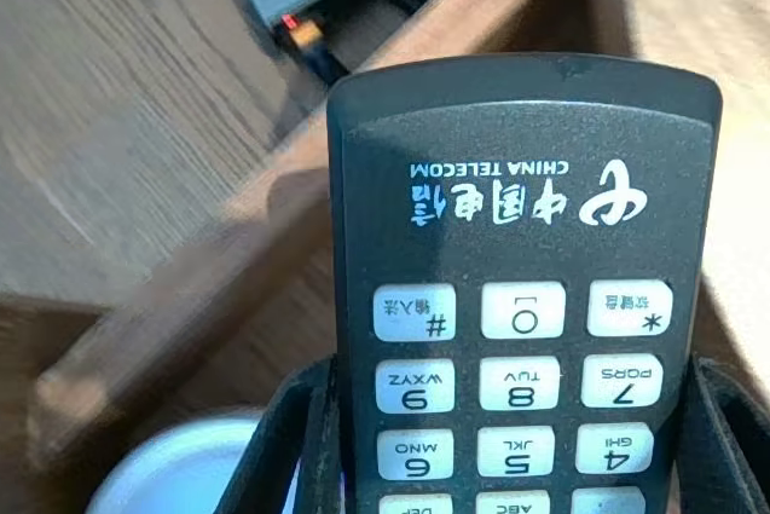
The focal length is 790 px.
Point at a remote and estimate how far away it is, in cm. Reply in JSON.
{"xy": [526, 316], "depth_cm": 10.1}
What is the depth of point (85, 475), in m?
0.198
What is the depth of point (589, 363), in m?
0.104
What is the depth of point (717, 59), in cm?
16.3
